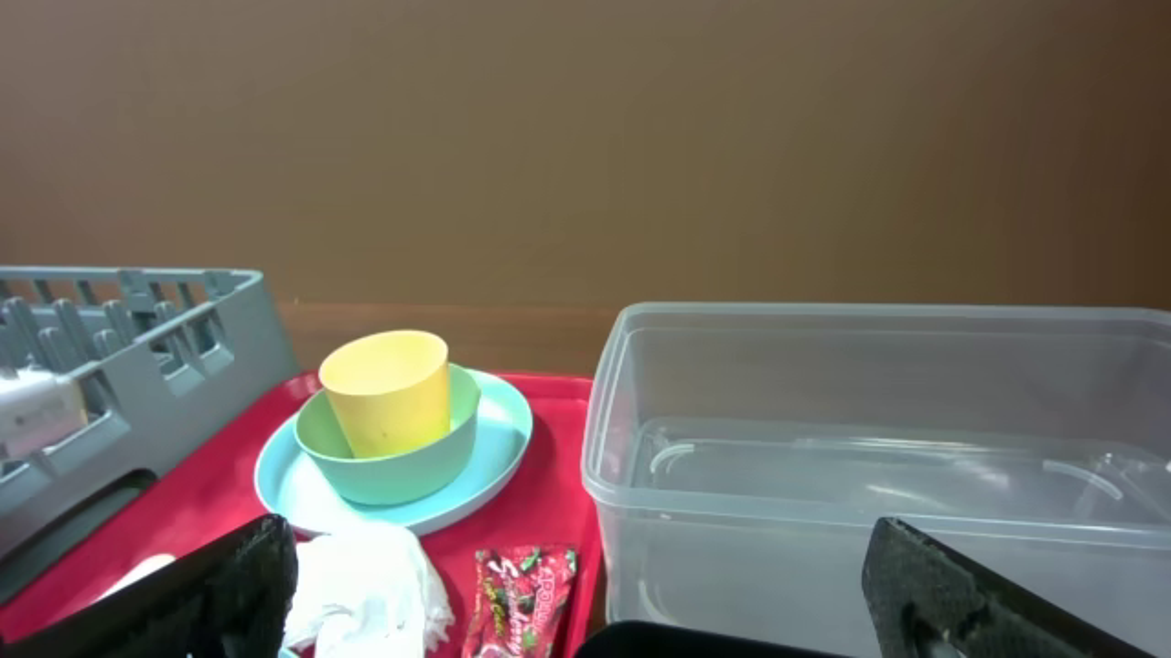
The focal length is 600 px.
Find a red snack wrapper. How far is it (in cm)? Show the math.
Pixel: (526, 574)
Edge pixels: (476, 595), (562, 608)
Size in pixels = sqrt((562 - 476)**2 + (608 - 595)**2) = 87 px
Real size ~ 4.5 cm
Depth = focal length * real size / size in pixels = 600 * 4.5 / 87 = 31.0 cm
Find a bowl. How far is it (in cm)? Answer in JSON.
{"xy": [396, 477], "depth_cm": 34.1}
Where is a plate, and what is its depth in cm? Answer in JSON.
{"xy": [299, 496], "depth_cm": 37.9}
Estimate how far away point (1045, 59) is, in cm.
47.2
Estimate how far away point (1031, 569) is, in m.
0.21
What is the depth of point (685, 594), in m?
0.27
